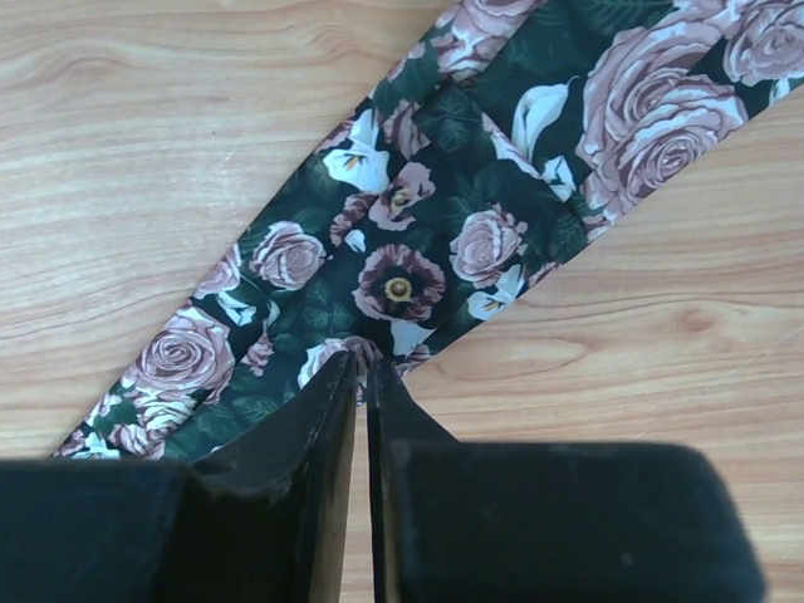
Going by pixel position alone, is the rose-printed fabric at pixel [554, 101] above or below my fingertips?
above
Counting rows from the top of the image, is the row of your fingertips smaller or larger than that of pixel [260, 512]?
smaller
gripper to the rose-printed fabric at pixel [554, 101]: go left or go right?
right
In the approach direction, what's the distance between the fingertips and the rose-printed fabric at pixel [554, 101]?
3 centimeters
